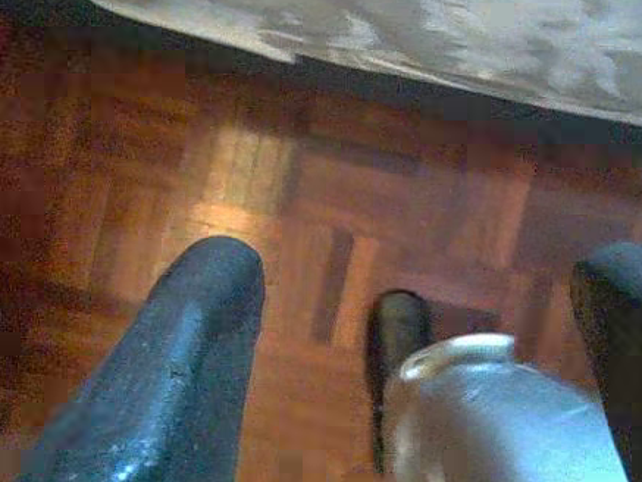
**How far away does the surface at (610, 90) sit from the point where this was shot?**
~37.7 cm

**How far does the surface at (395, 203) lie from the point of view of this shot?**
~66.0 cm

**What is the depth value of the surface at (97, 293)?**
~69.0 cm

